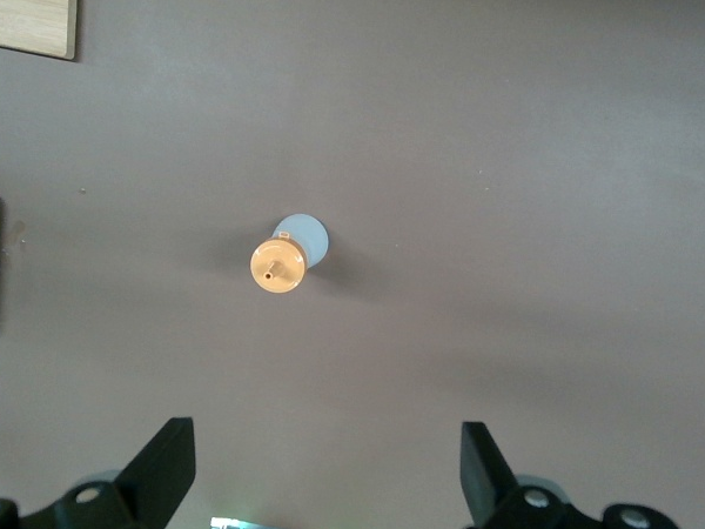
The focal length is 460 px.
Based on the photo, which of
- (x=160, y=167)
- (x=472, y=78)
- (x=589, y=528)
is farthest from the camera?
(x=160, y=167)

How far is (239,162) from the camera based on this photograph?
579 mm

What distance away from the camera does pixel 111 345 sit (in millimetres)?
638

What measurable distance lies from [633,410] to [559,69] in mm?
474

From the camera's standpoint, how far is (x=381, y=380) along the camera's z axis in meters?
0.634

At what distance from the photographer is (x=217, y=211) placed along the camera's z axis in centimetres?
59.3

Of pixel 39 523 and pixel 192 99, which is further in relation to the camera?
pixel 192 99

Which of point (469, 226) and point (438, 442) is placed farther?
point (438, 442)

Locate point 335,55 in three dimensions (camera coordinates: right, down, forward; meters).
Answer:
(-0.020, -0.252, 0.547)

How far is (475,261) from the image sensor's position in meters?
0.594

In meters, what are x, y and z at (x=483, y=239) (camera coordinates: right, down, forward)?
(0.170, -0.033, 0.587)

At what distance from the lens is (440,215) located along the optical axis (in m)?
0.583

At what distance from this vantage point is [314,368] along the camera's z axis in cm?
63.4

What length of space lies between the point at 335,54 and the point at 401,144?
0.133 m

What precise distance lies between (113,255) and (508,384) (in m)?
0.566

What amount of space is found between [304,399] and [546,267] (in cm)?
37.7

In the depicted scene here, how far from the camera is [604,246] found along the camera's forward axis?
1.911 ft

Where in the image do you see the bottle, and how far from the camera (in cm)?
(288, 258), 43.7 cm
